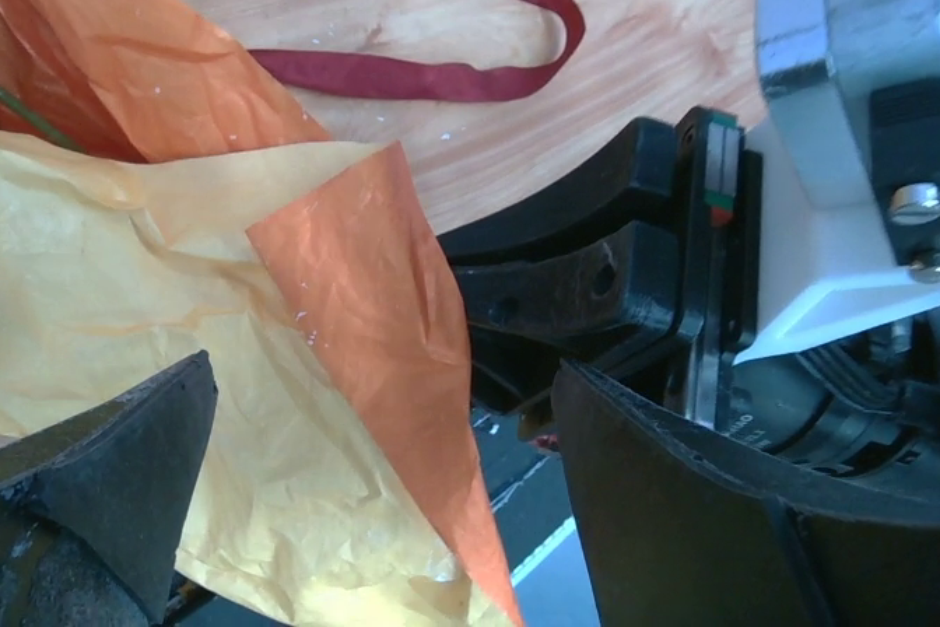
If the robot picked up the orange-yellow paper @ (112, 59), it would carry it to the dark red ribbon @ (350, 74) by moving it to the right in the frame.
Pushing the dark red ribbon @ (350, 74) to the orange-yellow paper @ (112, 59) moves it, in depth from the camera, closer
